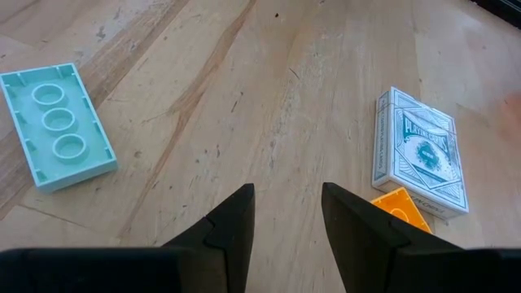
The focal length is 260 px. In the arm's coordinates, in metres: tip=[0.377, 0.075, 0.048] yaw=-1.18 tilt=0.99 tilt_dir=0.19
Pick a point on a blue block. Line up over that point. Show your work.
Blue block: pixel (66, 145)
Spot straight below the gripper: (255, 226)
Gap right in the image ≈ -0.099 m
Gap up in the image ≈ 0.023 m
Image right, in the arm's axes = (cos(yaw), sin(yaw)) = (cos(-1.18), sin(-1.18)) = (0.381, -0.925)
Image up, in the arm's axes = (-sin(yaw), cos(yaw)) = (0.925, 0.381)
Move = gap right × image right + gap up × image up = -0.099 × (0.381, -0.925) + 0.023 × (0.925, 0.381) = (-0.016, 0.100) m
Target = tip + move = (0.377, 0.075) + (-0.016, 0.100) = (0.361, 0.175) m
Length of the move = √((-0.016)² + 0.100²) = 0.101 m
Lined up before moving (within 0.02 m)? 0.101 ≥ 0.02, so no
